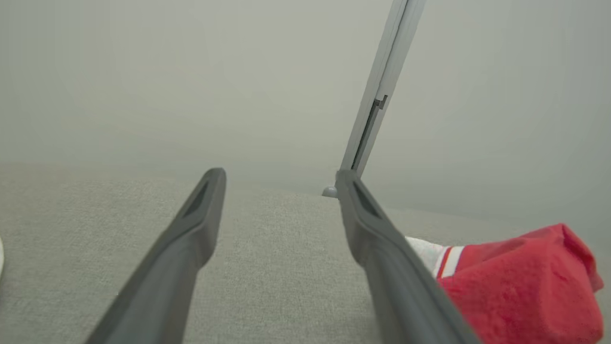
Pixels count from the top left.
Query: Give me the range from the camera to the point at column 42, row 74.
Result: 0.597m
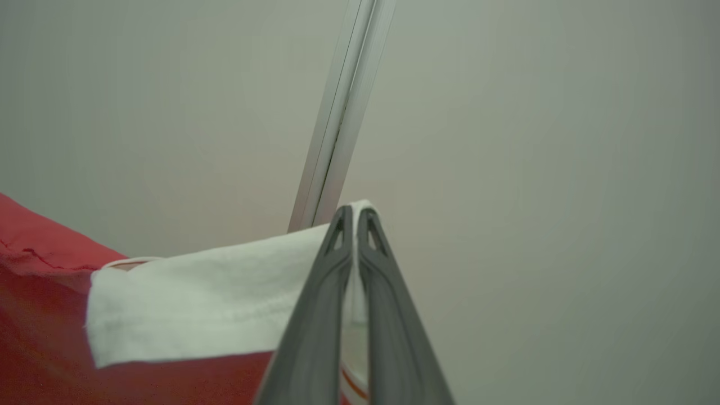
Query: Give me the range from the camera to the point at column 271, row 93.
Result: 0.461m
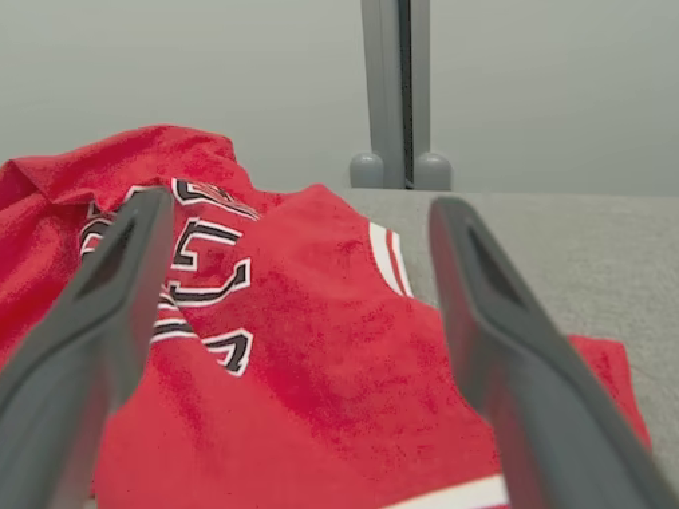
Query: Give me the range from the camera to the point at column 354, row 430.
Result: 0.248m
